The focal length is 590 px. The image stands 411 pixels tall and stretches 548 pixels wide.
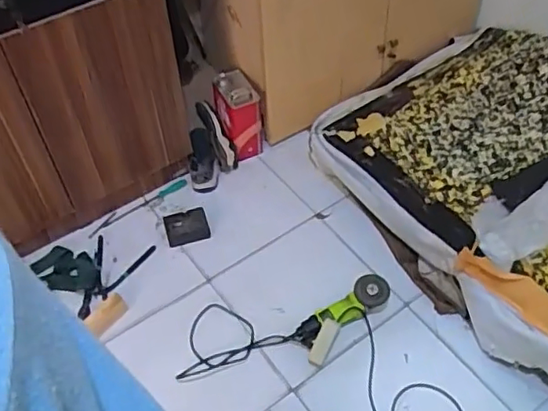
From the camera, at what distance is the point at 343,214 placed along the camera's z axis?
172.9 centimetres

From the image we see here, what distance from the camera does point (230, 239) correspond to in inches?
66.23

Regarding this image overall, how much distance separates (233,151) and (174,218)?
279 mm

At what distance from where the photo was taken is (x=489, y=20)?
211.7cm

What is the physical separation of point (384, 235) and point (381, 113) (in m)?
0.407

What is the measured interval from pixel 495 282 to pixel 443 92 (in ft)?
2.399

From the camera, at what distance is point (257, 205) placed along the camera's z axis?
1.761 m

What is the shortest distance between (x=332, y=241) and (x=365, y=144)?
30.5 centimetres

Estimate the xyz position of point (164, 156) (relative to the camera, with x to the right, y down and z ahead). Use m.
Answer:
(-0.319, -0.143, 1.715)

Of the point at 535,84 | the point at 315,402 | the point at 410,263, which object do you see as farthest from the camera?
the point at 535,84

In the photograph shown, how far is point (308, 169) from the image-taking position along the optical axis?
1.828 m

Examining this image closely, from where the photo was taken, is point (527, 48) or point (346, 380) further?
point (527, 48)

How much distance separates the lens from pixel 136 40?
1.383 meters

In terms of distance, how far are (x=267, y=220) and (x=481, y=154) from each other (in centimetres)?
65.6

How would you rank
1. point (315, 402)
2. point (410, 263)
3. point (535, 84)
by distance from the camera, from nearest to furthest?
point (315, 402)
point (410, 263)
point (535, 84)

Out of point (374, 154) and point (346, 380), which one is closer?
point (346, 380)

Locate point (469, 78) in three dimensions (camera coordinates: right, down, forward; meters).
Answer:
(0.648, -0.419, 1.934)

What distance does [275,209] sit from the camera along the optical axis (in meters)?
1.755

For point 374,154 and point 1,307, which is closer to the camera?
point 1,307

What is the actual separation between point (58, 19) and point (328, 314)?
0.918 metres

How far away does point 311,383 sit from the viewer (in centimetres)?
143.2

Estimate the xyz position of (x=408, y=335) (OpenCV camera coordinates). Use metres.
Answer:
(0.349, 0.335, 1.522)

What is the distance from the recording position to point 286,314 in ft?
5.021
